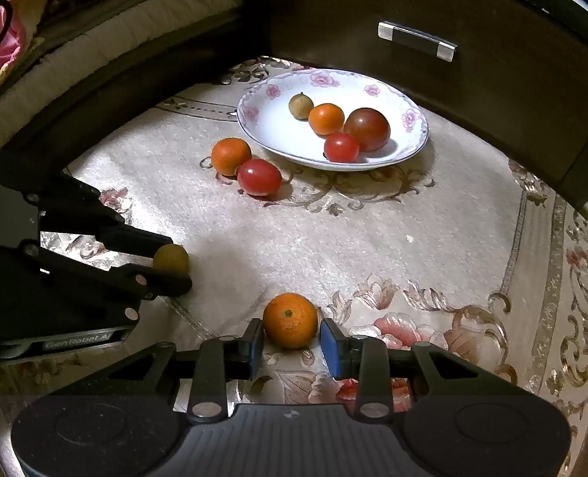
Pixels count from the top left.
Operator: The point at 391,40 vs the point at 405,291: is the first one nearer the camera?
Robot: no
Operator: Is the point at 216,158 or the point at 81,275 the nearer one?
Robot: the point at 81,275
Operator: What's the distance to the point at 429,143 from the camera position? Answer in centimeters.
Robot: 27.2 cm
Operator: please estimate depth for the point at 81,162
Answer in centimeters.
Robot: 26.4 cm
